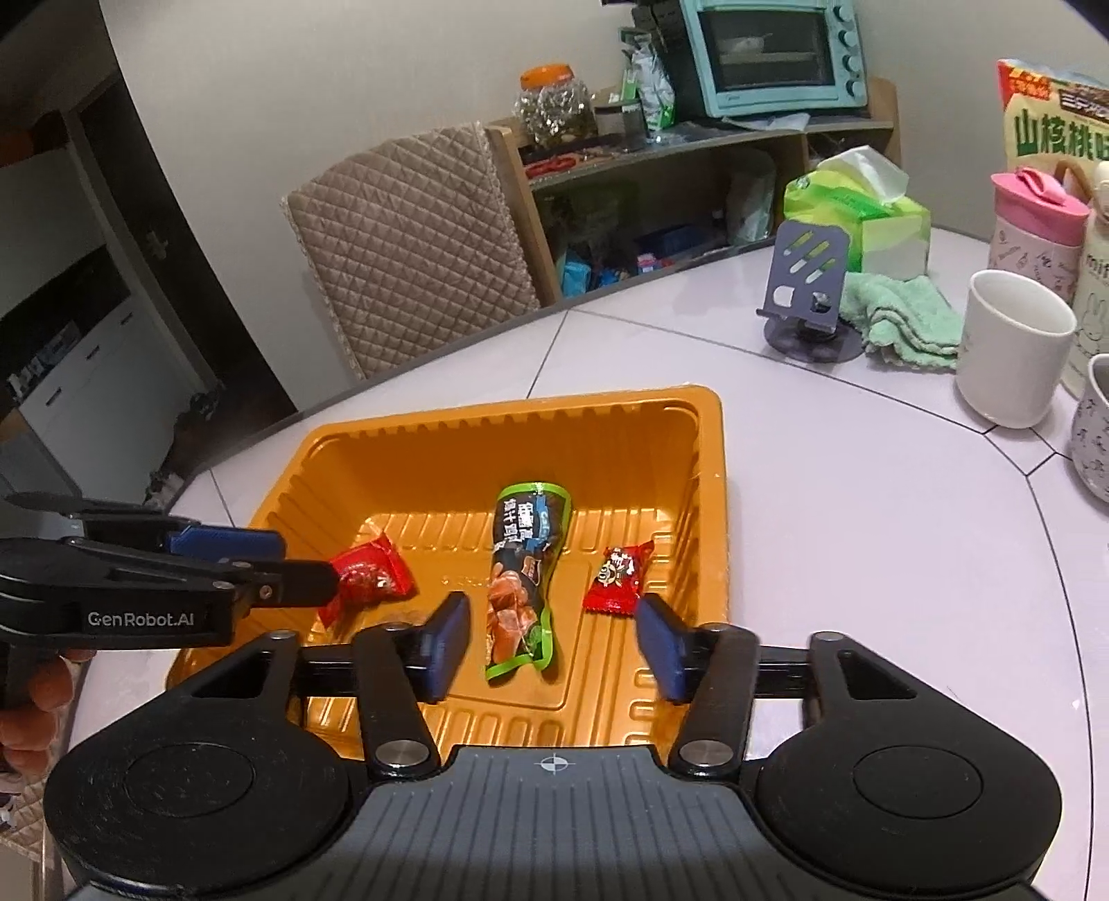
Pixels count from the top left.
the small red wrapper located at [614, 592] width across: 2cm
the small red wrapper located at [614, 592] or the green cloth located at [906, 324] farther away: The green cloth
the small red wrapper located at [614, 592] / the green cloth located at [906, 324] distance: 29cm
